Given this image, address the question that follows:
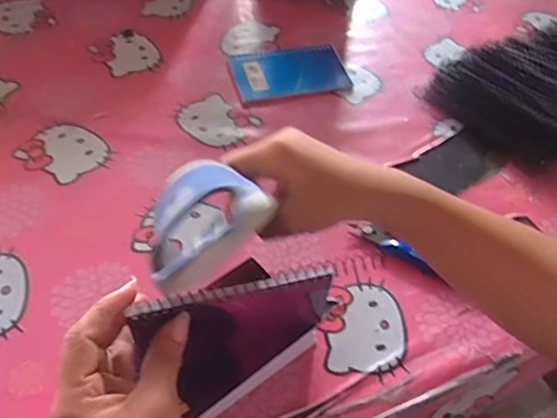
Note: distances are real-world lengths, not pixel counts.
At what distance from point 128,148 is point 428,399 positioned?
14.27 inches

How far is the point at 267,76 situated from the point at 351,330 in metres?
0.323

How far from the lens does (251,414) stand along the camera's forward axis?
38.5 cm

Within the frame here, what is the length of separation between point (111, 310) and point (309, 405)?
16.4 cm

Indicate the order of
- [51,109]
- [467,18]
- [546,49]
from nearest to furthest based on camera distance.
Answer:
[51,109]
[546,49]
[467,18]

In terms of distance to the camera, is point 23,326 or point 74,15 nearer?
point 23,326

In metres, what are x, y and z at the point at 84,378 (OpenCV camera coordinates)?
(-0.105, 0.092, 0.293)

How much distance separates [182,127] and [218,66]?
11.2 centimetres

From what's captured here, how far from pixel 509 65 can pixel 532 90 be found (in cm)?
4.4

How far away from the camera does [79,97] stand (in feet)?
1.919

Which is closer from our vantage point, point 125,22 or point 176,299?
point 176,299

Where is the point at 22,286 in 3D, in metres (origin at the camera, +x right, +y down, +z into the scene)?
(-0.210, 0.064, 0.441)

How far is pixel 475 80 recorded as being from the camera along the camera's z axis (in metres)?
0.593

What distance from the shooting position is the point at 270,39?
679 mm

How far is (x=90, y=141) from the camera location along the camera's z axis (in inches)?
21.53

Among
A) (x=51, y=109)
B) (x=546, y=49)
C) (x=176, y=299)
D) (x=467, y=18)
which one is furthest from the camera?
(x=467, y=18)

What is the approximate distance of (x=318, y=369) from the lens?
409 mm

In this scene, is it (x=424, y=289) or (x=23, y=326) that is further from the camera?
(x=424, y=289)

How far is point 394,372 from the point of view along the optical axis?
1.347ft

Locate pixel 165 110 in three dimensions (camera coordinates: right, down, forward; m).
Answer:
(-0.123, -0.107, 0.583)

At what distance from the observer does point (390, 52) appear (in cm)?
68.6

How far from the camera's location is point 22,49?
63.8cm

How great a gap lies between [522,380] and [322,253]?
196 mm
